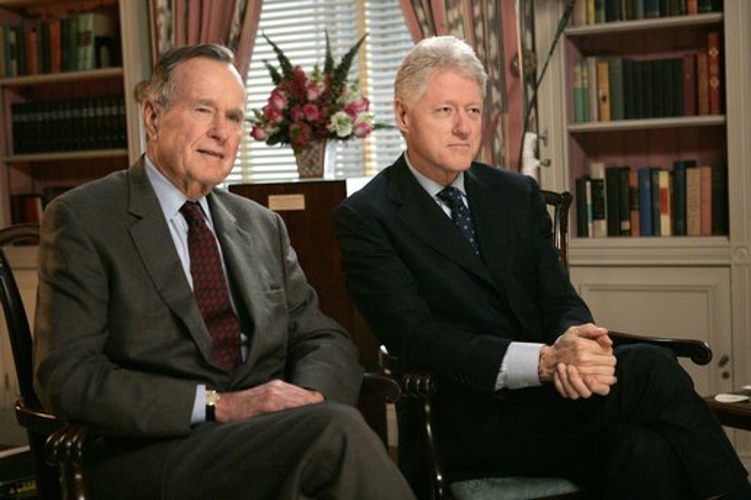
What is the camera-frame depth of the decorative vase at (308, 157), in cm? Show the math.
Edges: (312, 141), (312, 179)
Physical size across the line of sight ≈ 14.2 cm
Size in the image = 179 − 141 = 38 px
Focal length ≈ 900 px
Depth = focal length × physical size ÷ size in the image = 900 × 14.2 ÷ 38 = 336.3 cm
